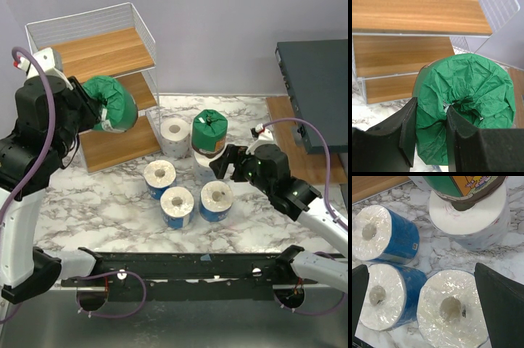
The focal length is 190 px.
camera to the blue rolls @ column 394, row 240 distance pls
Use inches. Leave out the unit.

13.0

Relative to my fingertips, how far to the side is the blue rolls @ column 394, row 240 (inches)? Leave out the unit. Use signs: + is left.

+2.1

